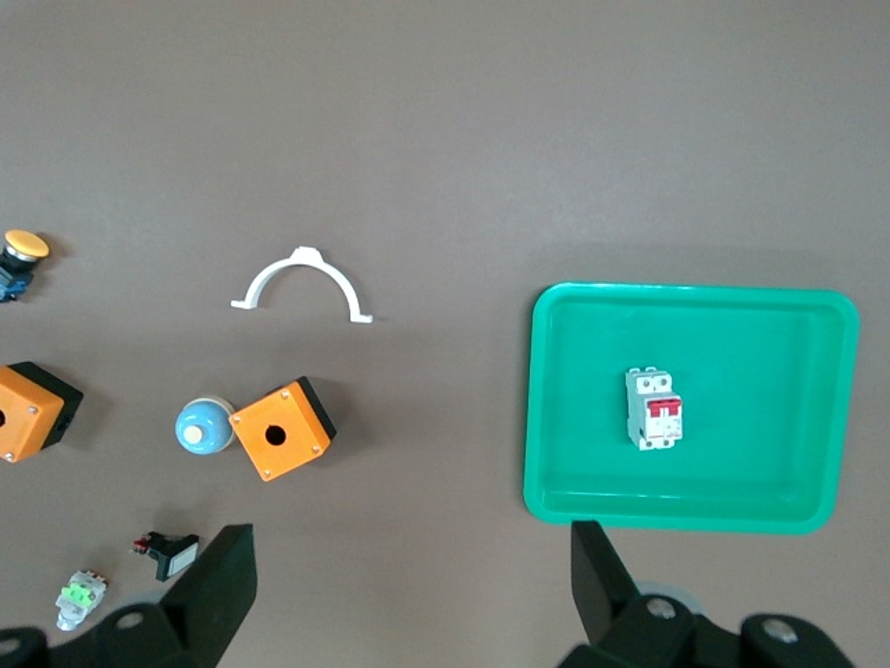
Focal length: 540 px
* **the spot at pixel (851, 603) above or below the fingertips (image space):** below
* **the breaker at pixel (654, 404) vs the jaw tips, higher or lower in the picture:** higher
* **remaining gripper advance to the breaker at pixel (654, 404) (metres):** 0.35
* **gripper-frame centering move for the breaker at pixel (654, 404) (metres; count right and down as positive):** 0.21, 0.05
